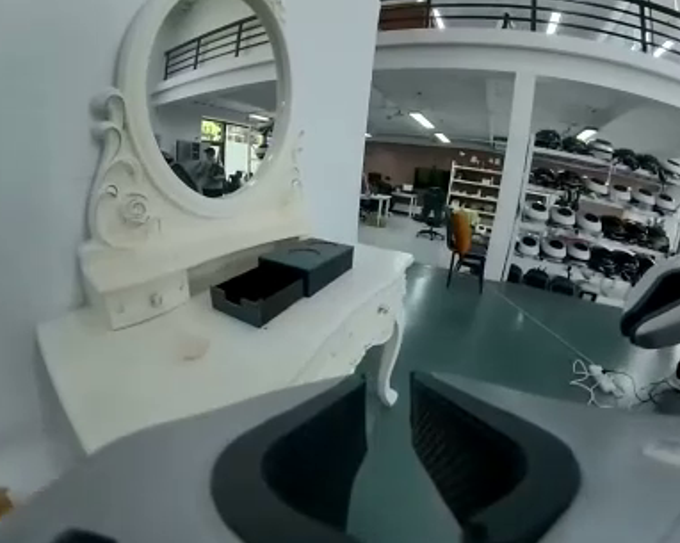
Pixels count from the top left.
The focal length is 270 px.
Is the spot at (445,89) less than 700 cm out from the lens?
Yes
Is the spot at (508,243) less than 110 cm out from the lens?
No
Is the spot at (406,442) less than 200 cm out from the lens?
Yes
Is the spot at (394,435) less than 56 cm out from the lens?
No
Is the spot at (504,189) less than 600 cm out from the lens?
Yes
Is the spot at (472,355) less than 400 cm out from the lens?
Yes
